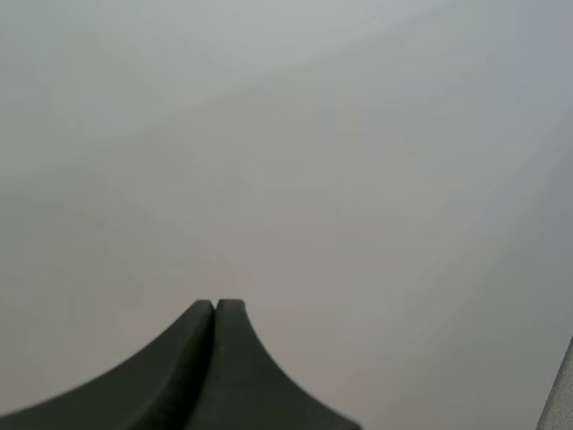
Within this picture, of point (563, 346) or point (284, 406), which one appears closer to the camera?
point (284, 406)

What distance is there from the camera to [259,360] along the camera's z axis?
0.268 ft

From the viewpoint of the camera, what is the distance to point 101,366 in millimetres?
356

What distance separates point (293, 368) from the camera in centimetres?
39.9

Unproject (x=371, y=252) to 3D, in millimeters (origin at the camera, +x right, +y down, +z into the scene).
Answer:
(75, 33, 385)

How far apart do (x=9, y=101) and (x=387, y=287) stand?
1.119 feet

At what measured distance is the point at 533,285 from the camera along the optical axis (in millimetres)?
432

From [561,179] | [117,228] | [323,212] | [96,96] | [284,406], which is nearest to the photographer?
[284,406]

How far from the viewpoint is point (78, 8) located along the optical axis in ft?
0.902

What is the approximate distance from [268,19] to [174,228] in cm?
17.4

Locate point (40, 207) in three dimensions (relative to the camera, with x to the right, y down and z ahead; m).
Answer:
(-0.185, -0.006, 0.310)

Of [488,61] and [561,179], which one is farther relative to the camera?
[561,179]

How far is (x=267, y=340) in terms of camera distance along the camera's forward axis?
386 millimetres

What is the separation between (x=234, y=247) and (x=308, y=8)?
7.63 inches

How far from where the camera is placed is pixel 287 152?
339 mm

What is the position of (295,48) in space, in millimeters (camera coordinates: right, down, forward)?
(6, -123, 312)

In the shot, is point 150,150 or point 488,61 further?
point 488,61

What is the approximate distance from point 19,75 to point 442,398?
476mm

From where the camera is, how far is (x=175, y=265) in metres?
0.348

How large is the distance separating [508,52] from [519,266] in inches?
7.96

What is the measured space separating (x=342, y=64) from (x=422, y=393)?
1.084 feet

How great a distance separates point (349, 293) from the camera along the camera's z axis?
1.284 feet

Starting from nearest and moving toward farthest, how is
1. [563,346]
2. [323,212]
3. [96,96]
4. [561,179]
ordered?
[96,96], [323,212], [561,179], [563,346]
